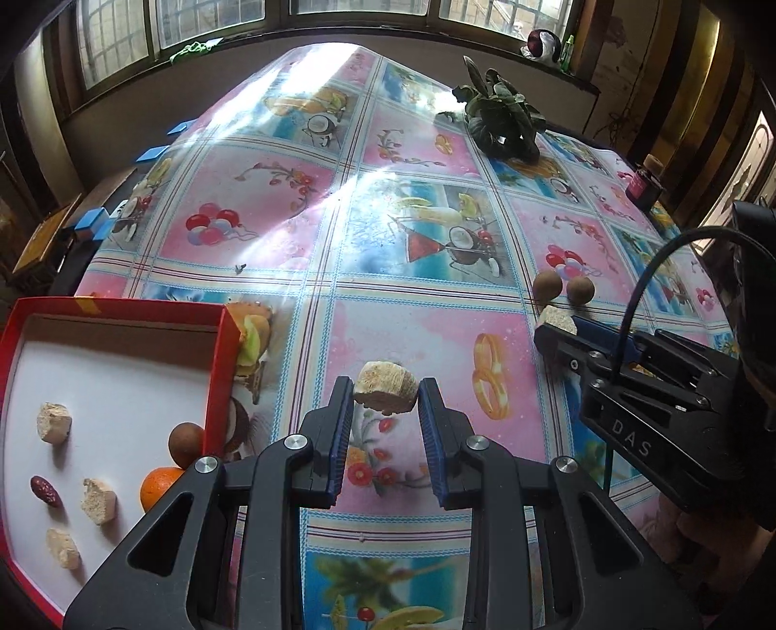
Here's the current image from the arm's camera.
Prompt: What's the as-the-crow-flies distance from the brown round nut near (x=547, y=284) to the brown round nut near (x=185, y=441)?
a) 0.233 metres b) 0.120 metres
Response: a) 0.233 metres

